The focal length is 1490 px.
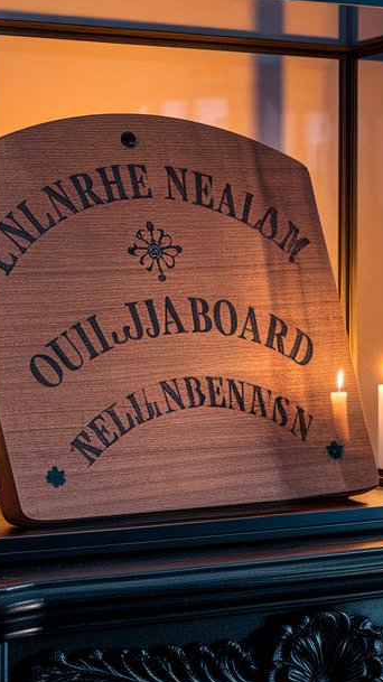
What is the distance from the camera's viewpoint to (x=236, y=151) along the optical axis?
1.30 m

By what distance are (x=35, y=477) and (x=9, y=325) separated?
12cm

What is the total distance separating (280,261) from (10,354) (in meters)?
0.29

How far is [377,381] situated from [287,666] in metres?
0.30

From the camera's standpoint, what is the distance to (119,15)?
1194 millimetres

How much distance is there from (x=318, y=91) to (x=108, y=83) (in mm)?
214

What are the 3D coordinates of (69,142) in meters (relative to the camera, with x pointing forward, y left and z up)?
(1.23, 0.10, 0.16)

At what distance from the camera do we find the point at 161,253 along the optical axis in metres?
1.25

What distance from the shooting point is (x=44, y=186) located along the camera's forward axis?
1204mm

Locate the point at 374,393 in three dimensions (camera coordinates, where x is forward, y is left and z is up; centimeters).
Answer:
(135, -17, -5)

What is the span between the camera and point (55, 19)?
3.81 ft

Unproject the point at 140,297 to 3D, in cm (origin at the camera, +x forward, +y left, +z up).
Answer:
(123, 4, 4)

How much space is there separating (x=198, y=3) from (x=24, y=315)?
0.96 feet

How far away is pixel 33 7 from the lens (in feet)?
3.73

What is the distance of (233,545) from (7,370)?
0.75 ft

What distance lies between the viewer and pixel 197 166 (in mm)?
1290

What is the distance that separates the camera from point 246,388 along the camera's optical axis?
4.19 feet

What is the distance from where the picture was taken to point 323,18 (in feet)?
4.23
